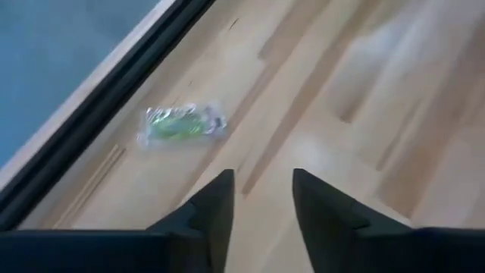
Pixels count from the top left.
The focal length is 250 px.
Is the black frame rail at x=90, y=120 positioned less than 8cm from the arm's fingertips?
No.
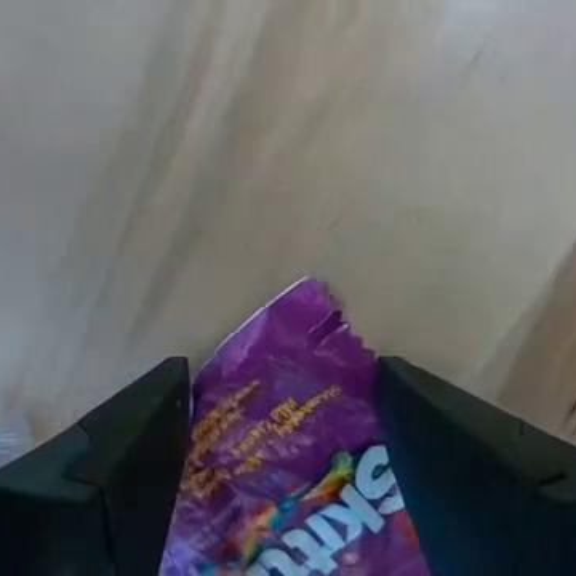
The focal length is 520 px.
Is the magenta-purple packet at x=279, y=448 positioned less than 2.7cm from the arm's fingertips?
Yes.
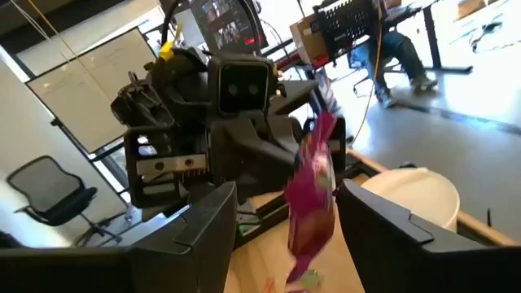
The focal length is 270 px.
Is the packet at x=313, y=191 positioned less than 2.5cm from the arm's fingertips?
Yes.
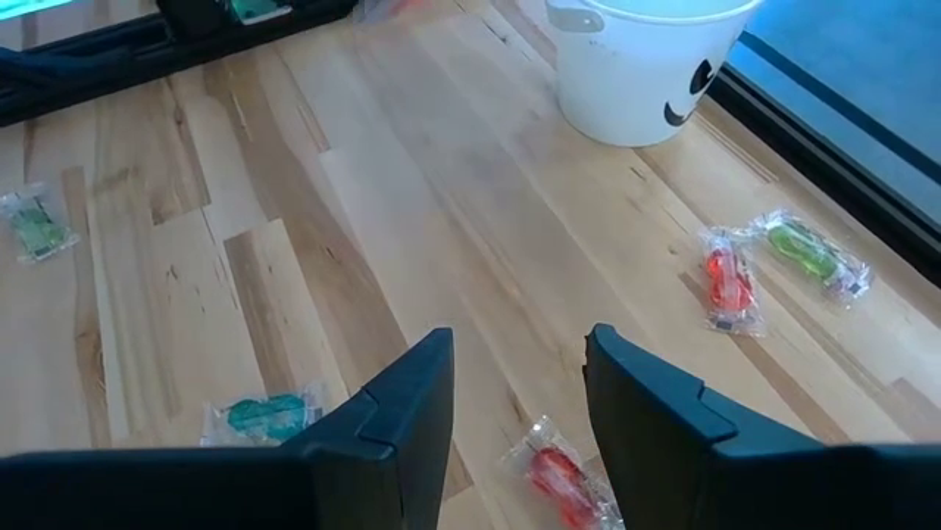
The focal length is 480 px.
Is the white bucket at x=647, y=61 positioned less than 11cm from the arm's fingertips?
No.
